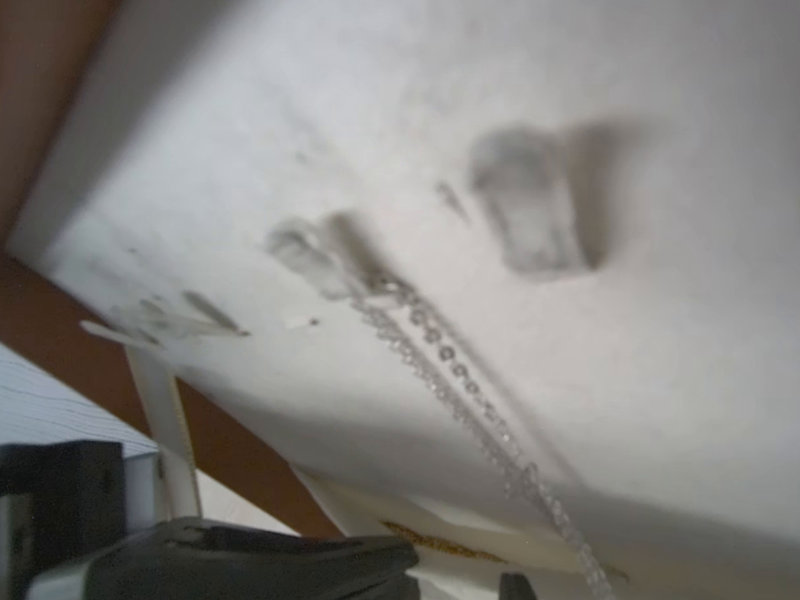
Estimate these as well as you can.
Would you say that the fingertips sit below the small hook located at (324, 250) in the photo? yes
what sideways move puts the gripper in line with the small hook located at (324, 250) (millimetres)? left: 17 millimetres
